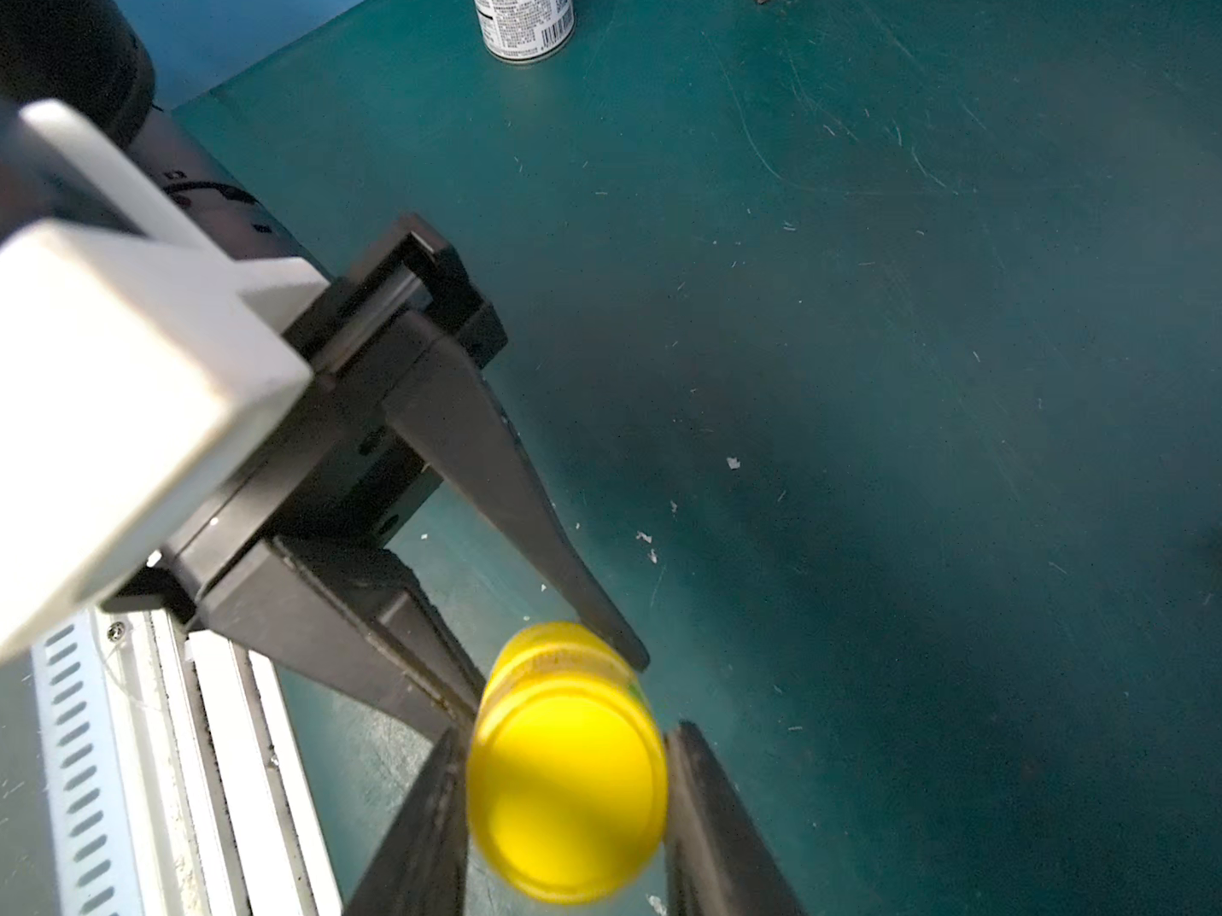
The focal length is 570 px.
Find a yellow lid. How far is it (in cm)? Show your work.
Location: (564, 773)
Opposite edges: (467, 763), (665, 763)
Apparent span = 665 - 467 = 198 px
Real span ≈ 3.0 cm
Depth = focal length * real span / apparent span = 570 * 3.0 / 198 = 8.6 cm
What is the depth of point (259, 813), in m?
0.29
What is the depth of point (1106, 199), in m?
0.33
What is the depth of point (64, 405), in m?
0.05
